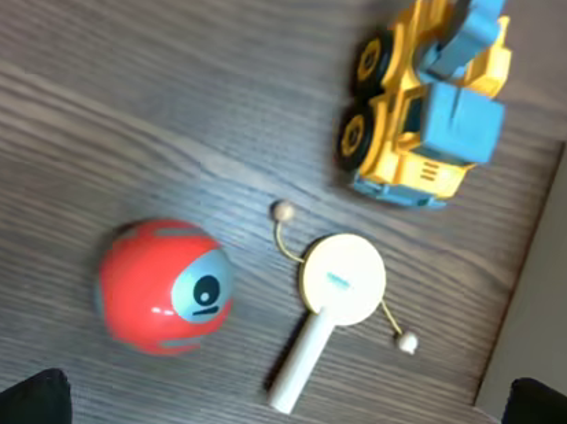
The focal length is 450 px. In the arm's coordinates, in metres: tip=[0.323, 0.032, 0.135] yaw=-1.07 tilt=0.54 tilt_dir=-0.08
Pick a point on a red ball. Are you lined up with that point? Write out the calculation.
Red ball: at (165, 269)
Spot straight below the gripper: (218, 313)
Error right in the picture ≈ -0.021 m
Error up in the picture ≈ 0.020 m
Picture right, in the arm's axes = (cos(yaw), sin(yaw)) = (cos(-1.07), sin(-1.07)) = (0.480, -0.877)
Picture up, in the arm's axes = (-sin(yaw), cos(yaw)) = (0.877, 0.480)
Move = error right · picture right + error up · picture up = -0.021 · (0.480, -0.877) + 0.020 · (0.877, 0.480) = (0.007, 0.028) m
Goal = tip + move = (0.323, 0.032) + (0.007, 0.028) = (0.330, 0.060) m
Length of the move = √(0.007² + 0.028²) = 0.029 m
Lined up (within 0.02 m)? 0.029 ≥ 0.02, so no
